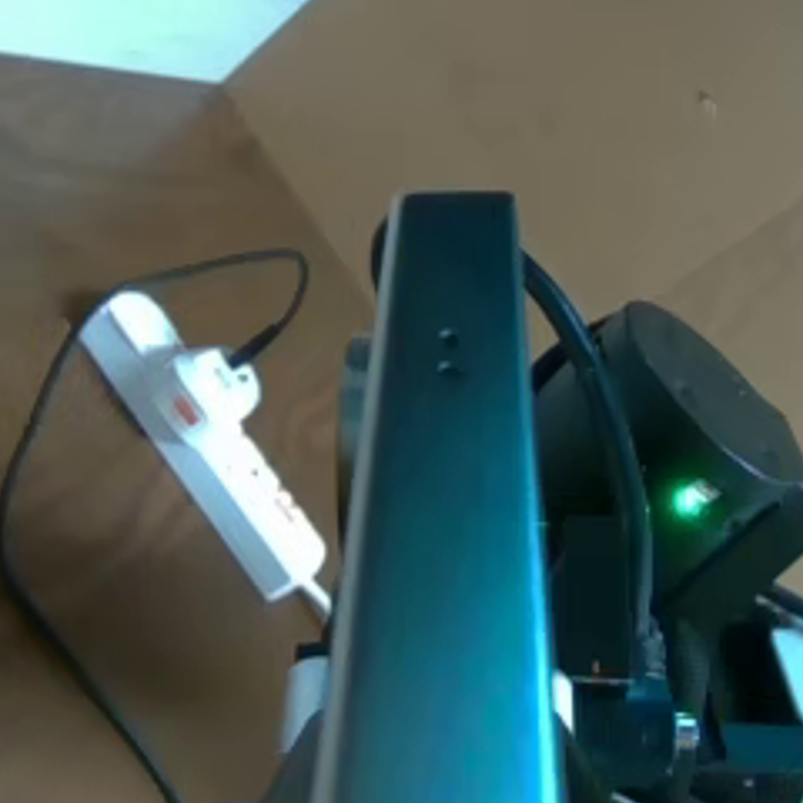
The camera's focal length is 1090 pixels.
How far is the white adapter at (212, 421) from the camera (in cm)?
66.9
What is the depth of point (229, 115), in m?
1.063
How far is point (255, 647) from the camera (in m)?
0.624
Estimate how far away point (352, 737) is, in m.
0.070
